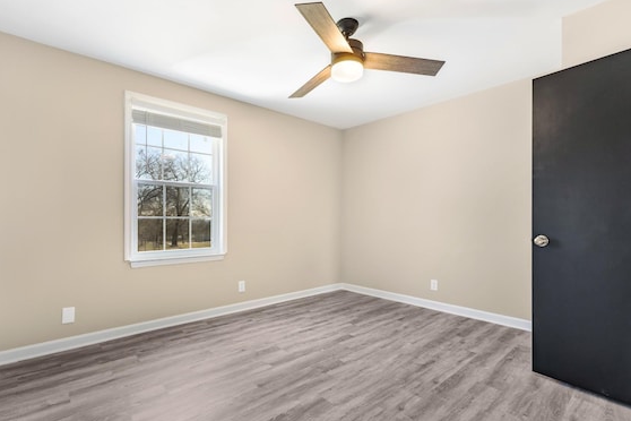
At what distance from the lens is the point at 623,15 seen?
2137 millimetres

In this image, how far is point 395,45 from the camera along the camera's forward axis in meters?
2.67

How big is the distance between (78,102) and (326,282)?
145 inches

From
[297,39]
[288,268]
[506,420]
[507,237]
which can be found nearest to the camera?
[506,420]

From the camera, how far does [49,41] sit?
2540mm

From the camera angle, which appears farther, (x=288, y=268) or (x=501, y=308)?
(x=288, y=268)

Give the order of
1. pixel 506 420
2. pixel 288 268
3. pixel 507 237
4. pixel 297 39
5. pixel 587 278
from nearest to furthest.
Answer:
1. pixel 506 420
2. pixel 587 278
3. pixel 297 39
4. pixel 507 237
5. pixel 288 268

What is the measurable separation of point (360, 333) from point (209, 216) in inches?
82.4

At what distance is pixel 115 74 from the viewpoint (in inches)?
116

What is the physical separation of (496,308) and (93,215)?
13.5 feet

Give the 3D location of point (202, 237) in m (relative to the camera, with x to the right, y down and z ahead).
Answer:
(-1.29, 0.31, 3.59)

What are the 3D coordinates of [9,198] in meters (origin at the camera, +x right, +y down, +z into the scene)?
(-2.37, -0.09, 2.38)

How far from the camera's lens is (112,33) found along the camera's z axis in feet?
8.03

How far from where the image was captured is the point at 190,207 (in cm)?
349

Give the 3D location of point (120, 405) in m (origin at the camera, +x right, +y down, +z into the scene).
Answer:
(-1.16, 1.16, 1.81)

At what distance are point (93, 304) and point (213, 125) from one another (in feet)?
7.12

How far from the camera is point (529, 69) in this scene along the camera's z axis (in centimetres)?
312

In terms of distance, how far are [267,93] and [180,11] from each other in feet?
4.79

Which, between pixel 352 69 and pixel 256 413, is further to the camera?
pixel 352 69

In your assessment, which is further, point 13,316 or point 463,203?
point 463,203

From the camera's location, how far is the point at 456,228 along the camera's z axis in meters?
3.79

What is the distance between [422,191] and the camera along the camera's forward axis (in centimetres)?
411

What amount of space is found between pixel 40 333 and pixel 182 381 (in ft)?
4.55
